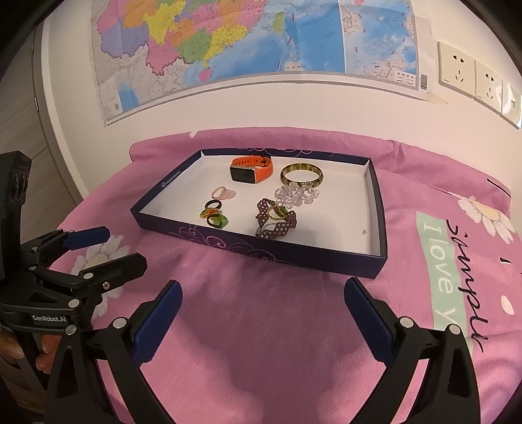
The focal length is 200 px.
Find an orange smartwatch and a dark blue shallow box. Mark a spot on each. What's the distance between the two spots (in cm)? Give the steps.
Orange smartwatch: pixel (251, 170), depth ≈ 27.1 cm
Dark blue shallow box: pixel (339, 234), depth ≈ 19.8 cm
Offset in the image plane ≈ 12.9 cm
Depth offset = 27.1 − 19.8 = 7.3 cm
Straight-line distance = √(offset in the image plane² + depth offset²) = √(12.9² + 7.3²) = 14.8 cm
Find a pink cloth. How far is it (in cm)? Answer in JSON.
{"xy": [263, 342], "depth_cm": 13.1}
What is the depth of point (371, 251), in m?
0.175
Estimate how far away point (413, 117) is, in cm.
24.0
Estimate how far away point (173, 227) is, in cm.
20.8
